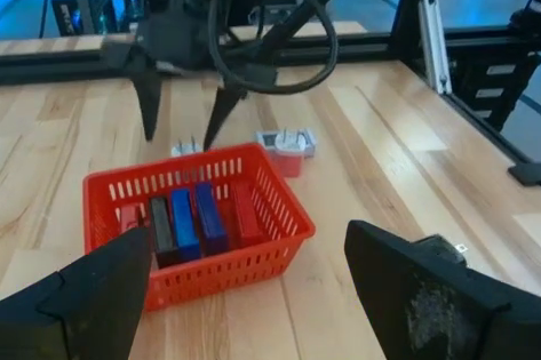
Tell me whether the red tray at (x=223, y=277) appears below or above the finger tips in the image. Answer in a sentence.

The red tray at (x=223, y=277) appears below the finger tips in the image.

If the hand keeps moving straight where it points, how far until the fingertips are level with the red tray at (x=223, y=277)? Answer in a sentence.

Along the tool axis, the red tray at (x=223, y=277) sits beyond the tool tip by 12.2 centimetres.

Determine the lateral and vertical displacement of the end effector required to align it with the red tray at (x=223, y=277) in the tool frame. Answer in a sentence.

The in-plane displacement from the gripper axis to the red tray at (x=223, y=277) amounts to 0.8 centimetres to the left and 10.3 centimetres down.

